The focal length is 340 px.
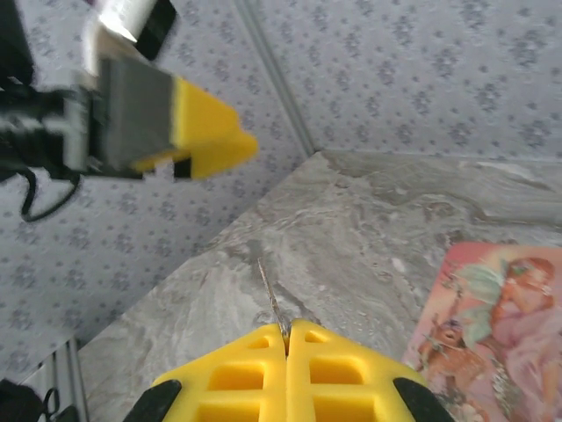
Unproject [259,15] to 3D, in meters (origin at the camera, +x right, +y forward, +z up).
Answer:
(-0.053, 0.801, 0.461)

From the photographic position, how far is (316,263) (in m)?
0.56

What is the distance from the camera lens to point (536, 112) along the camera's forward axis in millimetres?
494

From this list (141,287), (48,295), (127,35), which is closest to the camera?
(127,35)

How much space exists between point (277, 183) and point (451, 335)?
70.8 centimetres

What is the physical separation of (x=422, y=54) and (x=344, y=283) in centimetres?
39.9

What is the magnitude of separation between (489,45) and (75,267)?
83.2cm

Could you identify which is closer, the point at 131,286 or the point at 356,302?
the point at 356,302

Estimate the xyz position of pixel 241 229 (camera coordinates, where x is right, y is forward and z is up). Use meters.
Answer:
(-0.092, 0.765, -0.039)

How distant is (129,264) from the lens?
76.0 cm

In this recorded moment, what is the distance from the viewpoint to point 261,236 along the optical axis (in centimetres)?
70.1

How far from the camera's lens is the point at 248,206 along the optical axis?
2.974ft

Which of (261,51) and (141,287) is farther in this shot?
(261,51)

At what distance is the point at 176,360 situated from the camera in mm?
522

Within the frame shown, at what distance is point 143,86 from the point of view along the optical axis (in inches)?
6.82

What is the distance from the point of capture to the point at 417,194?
1.904 feet

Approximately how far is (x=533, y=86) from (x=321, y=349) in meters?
0.57

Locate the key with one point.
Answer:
[270,299]
